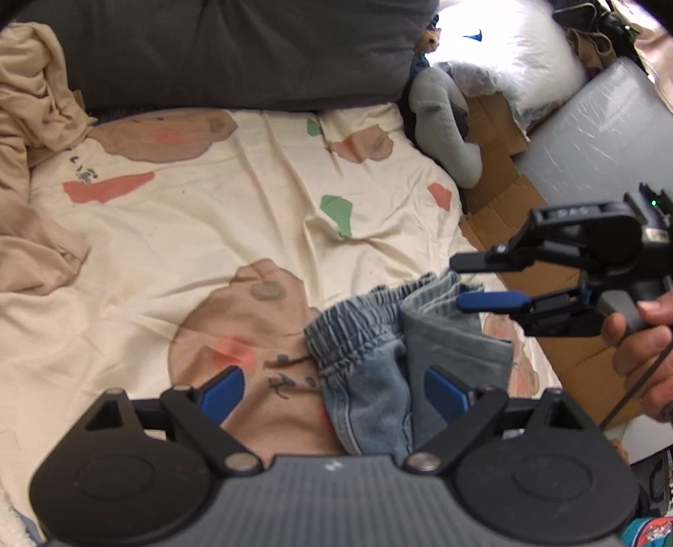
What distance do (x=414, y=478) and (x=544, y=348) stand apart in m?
0.82

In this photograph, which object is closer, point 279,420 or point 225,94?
point 279,420

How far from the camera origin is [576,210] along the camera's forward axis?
126 mm

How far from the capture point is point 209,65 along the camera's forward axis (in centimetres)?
28.8

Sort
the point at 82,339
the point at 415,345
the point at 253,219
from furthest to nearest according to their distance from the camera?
the point at 253,219
the point at 415,345
the point at 82,339

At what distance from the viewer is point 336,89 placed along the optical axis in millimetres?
442

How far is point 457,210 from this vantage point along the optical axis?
22.89 inches

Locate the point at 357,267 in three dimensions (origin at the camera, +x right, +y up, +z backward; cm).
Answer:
(2.6, 2.8, -36.2)

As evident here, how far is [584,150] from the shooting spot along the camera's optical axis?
53.3cm

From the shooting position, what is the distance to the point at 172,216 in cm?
24.5

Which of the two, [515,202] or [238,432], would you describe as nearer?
[238,432]

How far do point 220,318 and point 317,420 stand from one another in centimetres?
10.8

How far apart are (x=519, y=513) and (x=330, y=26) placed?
52.4 cm

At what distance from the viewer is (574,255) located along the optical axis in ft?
0.45

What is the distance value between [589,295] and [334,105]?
19.42 inches

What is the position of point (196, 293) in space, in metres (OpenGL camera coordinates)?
(-0.103, -0.002, -0.215)

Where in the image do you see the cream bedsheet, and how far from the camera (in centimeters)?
(176,219), 24.6 centimeters

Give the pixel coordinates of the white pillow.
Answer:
[505, 46]

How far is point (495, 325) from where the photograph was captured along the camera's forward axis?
0.51 meters
